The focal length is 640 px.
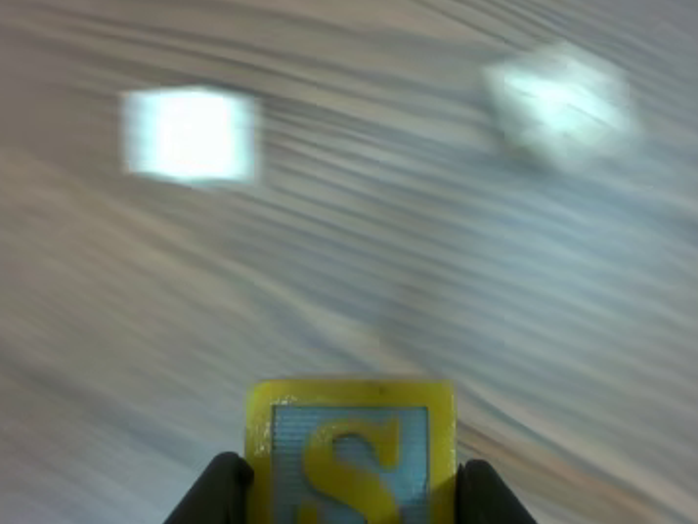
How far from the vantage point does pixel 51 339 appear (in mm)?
259

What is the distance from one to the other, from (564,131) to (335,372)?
4.97 inches

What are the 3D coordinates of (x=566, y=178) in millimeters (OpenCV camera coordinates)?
(82, -31, 236)

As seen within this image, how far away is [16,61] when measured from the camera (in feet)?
0.86

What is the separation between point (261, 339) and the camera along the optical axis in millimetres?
249

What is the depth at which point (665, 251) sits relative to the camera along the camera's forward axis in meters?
0.23

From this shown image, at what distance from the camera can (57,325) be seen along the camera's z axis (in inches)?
10.19

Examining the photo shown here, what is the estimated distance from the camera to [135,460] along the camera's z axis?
0.25m

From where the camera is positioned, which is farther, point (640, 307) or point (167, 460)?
point (167, 460)

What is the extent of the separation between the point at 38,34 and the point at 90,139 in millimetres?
50

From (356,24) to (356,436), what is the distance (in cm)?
19.7

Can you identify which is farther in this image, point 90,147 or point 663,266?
point 90,147

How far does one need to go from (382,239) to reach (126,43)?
0.13 meters

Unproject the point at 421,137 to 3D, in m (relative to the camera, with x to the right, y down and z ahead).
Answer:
(0.028, -0.048, 0.243)

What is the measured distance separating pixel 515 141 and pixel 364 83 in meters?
0.06

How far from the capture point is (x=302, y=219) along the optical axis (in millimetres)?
248

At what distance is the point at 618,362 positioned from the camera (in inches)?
9.16

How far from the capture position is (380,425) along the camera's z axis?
88mm

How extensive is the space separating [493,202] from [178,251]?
0.12 meters

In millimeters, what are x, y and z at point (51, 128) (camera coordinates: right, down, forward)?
(-120, -54, 261)
